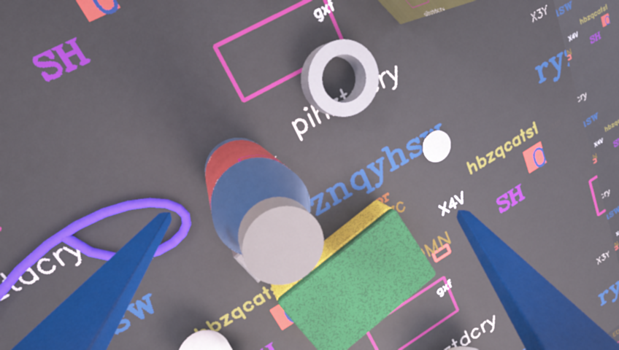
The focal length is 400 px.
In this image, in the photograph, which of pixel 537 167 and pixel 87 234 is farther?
pixel 537 167

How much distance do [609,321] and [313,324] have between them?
34.8 centimetres

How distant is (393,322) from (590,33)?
4.581ft

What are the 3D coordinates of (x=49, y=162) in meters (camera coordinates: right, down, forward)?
(-0.161, -0.008, 0.246)

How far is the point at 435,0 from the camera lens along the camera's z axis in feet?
0.781

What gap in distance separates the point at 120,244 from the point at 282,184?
159 millimetres

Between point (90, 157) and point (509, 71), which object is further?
point (509, 71)

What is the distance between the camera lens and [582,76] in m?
1.316

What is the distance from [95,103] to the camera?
247 millimetres

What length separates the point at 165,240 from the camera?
276 millimetres

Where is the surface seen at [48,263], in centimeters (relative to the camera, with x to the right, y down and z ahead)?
(-16.9, 5.7, 25.8)

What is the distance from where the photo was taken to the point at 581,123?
0.359m

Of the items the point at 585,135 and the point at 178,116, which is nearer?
the point at 178,116

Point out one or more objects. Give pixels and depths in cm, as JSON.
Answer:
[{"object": "coin", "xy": [436, 146], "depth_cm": 31.9}, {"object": "bottle", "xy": [268, 218], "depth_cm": 14.0}, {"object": "sponge", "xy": [356, 279], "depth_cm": 29.0}]

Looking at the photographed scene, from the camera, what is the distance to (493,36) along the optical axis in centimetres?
31.6

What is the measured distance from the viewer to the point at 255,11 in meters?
0.262

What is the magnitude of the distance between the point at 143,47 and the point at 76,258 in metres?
0.144

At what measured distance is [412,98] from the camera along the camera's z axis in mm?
307
